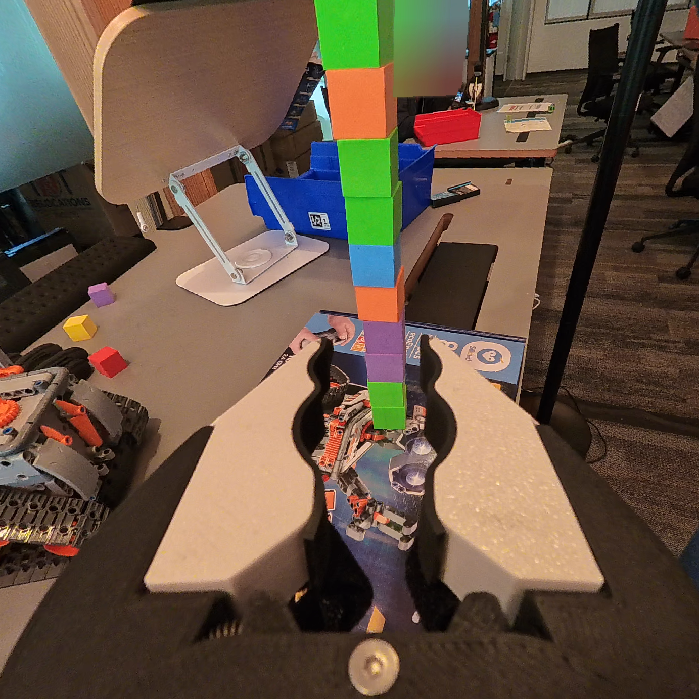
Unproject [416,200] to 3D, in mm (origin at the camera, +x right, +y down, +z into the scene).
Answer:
(128, -262, 754)

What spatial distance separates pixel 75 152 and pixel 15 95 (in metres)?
0.294

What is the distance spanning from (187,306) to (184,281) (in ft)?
0.267

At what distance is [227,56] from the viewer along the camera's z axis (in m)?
0.499

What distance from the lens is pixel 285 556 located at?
6.6cm

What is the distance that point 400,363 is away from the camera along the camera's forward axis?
0.270 m

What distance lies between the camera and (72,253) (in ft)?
10.111

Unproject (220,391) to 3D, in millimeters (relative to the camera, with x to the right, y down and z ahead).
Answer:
(-142, 52, 470)

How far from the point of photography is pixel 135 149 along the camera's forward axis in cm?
49.8

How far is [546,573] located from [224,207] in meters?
1.017

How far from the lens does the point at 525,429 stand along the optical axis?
0.088m

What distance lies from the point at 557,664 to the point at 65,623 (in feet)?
0.216

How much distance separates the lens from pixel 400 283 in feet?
0.814

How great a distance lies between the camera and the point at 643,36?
2.624ft

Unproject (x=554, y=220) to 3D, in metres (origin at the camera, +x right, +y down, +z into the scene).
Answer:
(1.616, -0.977, 3.147)

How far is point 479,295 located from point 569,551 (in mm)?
516

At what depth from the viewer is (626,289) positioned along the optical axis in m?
2.317
